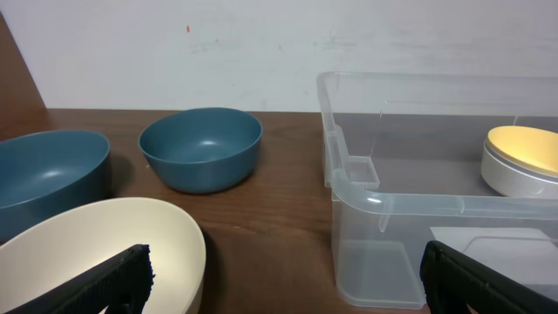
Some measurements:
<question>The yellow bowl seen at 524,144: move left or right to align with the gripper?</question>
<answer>left</answer>
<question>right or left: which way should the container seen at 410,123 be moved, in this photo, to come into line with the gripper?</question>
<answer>left</answer>
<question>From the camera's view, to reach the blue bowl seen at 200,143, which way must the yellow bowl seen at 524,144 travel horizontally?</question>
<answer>left</answer>
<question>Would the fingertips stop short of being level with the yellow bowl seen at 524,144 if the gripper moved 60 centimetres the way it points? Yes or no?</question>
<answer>No.</answer>
